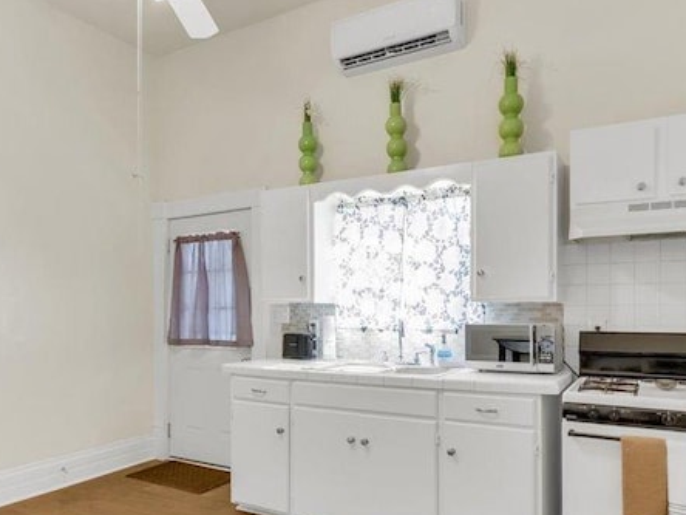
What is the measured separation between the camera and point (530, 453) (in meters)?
2.63

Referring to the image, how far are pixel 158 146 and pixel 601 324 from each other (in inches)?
151

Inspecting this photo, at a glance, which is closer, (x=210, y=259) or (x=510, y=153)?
(x=510, y=153)

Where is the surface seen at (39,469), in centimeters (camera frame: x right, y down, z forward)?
(-213, 149, 393)

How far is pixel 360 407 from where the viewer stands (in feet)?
10.2

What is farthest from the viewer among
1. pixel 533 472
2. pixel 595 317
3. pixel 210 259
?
pixel 210 259

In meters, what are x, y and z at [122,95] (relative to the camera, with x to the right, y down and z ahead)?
(-1.82, -1.33, 4.82)

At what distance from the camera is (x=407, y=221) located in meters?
3.81

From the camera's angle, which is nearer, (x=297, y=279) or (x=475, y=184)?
(x=475, y=184)

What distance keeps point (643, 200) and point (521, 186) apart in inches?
23.4

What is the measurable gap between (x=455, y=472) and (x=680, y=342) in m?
1.30

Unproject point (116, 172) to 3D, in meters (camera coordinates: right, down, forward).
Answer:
(-1.85, -0.69, 4.72)

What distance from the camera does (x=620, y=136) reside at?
2.81 metres

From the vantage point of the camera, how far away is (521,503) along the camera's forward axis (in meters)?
2.63

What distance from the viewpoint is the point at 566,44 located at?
334cm

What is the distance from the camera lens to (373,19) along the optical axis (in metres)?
3.78

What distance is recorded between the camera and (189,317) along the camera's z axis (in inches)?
187

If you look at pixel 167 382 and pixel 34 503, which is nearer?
pixel 34 503

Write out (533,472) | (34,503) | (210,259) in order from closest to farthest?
(533,472), (34,503), (210,259)

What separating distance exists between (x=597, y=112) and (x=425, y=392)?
1821 millimetres

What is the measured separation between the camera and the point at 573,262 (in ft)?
10.5

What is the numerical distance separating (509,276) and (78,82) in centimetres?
354

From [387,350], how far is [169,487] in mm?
1869
